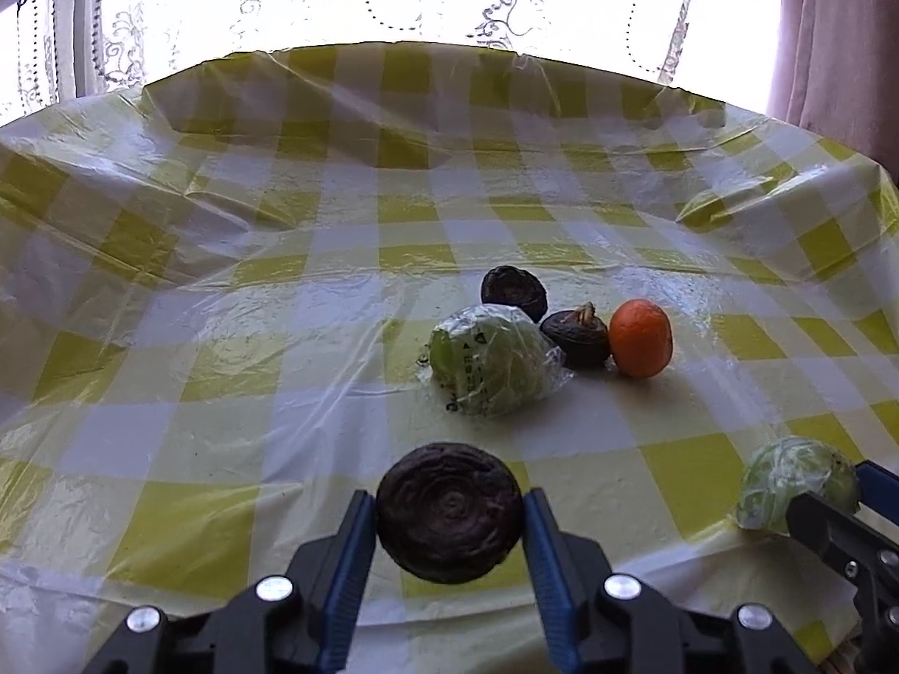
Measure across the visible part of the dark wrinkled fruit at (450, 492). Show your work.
Real span: about 3.9 cm
Edges: (450, 442), (450, 585)
Apparent span = 585 - 442 = 143 px
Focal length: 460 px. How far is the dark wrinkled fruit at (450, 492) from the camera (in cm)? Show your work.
Distance = focal length * real span / apparent span = 460 * 3.9 / 143 = 12.5 cm
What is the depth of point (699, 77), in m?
0.508
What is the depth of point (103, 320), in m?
0.242
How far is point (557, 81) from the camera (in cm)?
49.7
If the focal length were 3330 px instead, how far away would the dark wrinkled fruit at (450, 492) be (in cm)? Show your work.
Distance = focal length * real span / apparent span = 3330 * 3.9 / 143 = 90.8 cm
